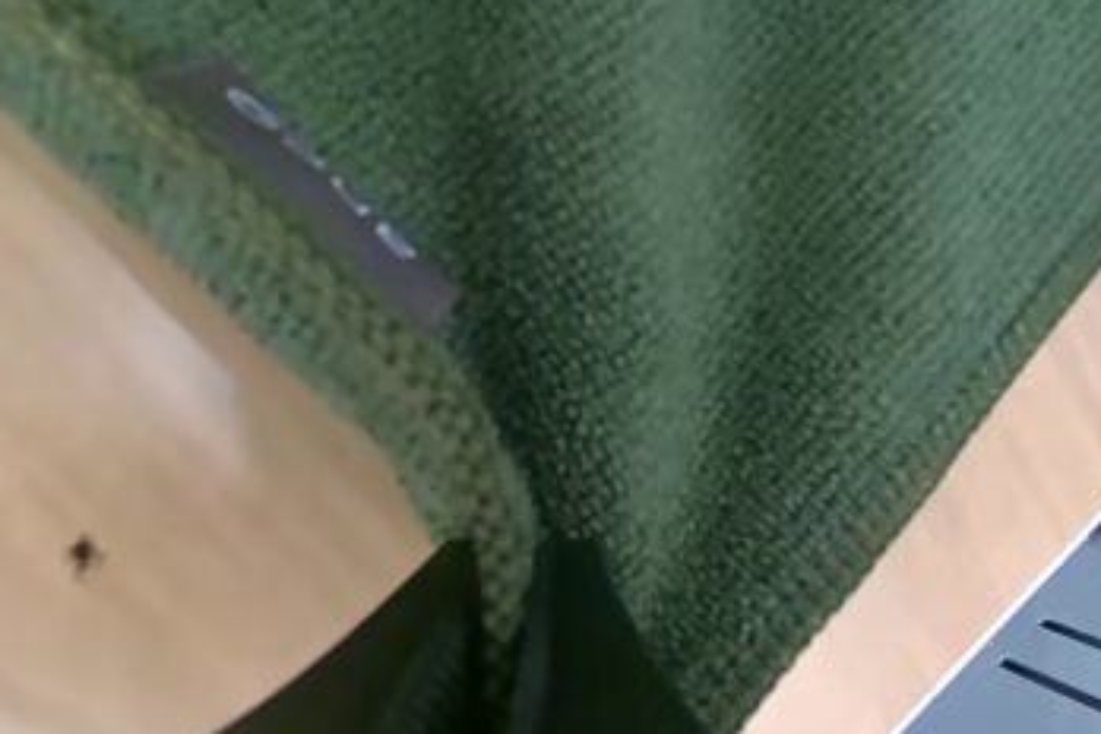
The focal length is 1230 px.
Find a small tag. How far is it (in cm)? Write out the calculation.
Location: (207, 83)
Edges: (179, 64), (449, 317)
Span in the image = √((449 − 179)² + (317 − 64)²) = 370 px
Actual span ≈ 3.8 cm
Distance from the camera = focal length × actual span / span in the image = 1230 × 3.8 / 370 = 12.6 cm
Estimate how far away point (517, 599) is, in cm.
11.6
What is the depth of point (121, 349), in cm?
12.6
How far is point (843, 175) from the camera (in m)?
0.159
